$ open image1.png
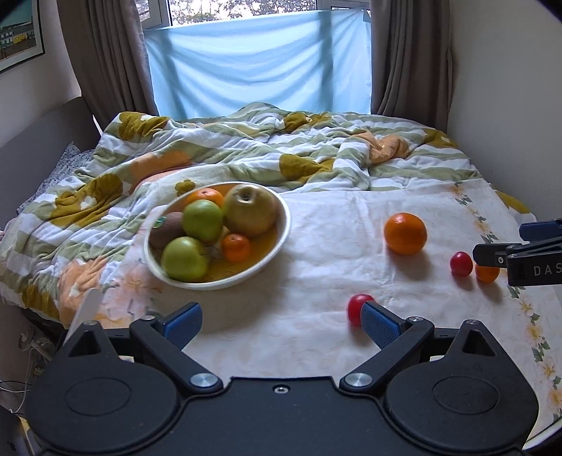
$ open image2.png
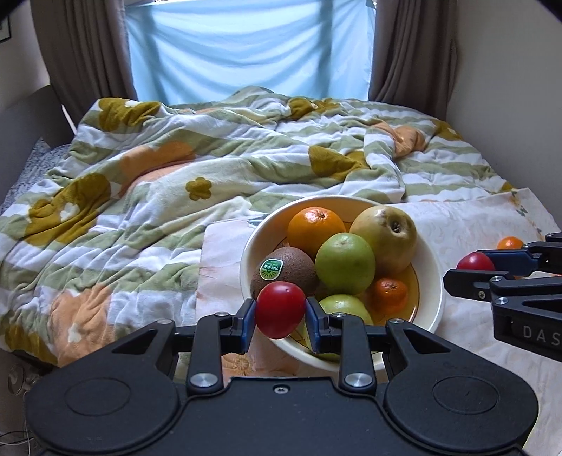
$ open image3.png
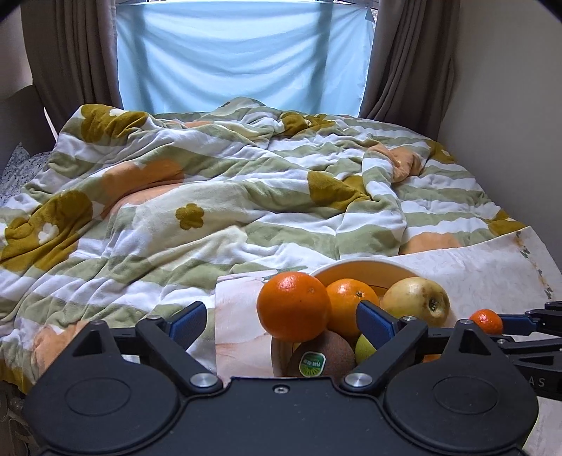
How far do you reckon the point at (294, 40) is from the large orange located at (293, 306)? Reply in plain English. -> About 132.3 cm, straight-line.
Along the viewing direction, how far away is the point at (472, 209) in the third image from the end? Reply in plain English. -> Close to 36.0 cm.
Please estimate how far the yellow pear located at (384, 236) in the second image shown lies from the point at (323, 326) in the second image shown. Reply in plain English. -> Roughly 14.1 cm in a straight line.
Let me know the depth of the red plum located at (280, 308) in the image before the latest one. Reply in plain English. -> It's 13.4 cm away.
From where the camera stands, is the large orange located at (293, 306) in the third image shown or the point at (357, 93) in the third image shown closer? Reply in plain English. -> Going with the large orange located at (293, 306) in the third image shown.
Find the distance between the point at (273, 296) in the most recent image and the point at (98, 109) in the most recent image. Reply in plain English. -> 89.9 cm
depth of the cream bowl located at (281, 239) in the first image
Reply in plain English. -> Roughly 29.6 cm from the viewpoint.
